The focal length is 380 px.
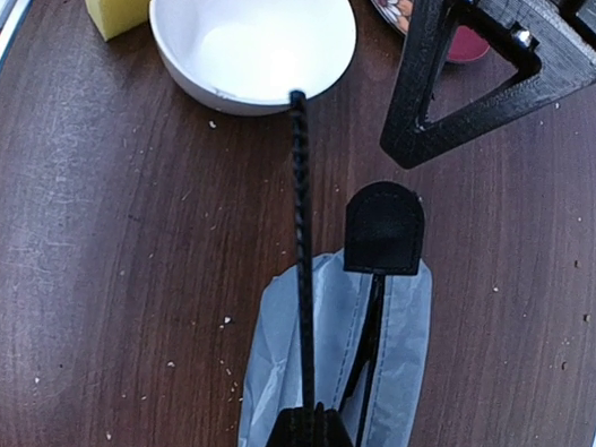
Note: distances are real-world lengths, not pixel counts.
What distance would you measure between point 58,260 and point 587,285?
517 millimetres

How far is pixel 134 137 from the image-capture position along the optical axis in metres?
0.217

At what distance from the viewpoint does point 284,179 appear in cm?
24.7

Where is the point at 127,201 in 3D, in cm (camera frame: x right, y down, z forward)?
(-10.1, -1.3, 21.2)

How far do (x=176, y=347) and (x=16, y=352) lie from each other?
10.3 centimetres

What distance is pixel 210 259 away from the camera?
22.6 cm

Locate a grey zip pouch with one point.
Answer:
(275, 369)

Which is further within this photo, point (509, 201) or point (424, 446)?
point (509, 201)

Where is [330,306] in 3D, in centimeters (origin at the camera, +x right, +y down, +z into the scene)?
(1.3, 3.4, 15.4)

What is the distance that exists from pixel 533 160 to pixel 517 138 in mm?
30

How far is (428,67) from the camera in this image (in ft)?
0.362

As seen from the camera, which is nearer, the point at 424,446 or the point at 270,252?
the point at 270,252

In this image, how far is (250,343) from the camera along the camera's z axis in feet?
0.752

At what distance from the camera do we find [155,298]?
21.3 centimetres

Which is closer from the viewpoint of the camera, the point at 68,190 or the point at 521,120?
the point at 68,190

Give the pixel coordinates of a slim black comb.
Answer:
(300,233)

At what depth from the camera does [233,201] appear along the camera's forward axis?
234 mm

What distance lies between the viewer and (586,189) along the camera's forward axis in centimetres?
38.0

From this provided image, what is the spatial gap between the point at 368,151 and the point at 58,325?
0.775 feet
